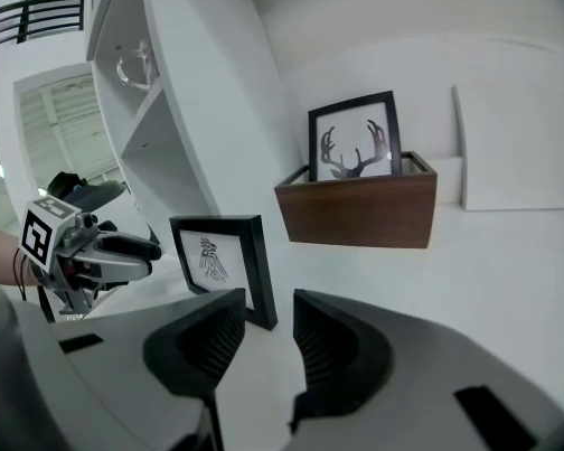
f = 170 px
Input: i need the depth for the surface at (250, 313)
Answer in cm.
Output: 16.2 cm
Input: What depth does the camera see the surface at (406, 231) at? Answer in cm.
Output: 18.0 cm
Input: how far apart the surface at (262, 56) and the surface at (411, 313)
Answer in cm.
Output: 39.0 cm
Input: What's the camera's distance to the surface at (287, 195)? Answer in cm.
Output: 23.3 cm
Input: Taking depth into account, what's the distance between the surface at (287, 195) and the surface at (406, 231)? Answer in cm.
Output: 16.0 cm
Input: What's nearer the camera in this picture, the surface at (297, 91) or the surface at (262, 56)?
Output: The surface at (262, 56)
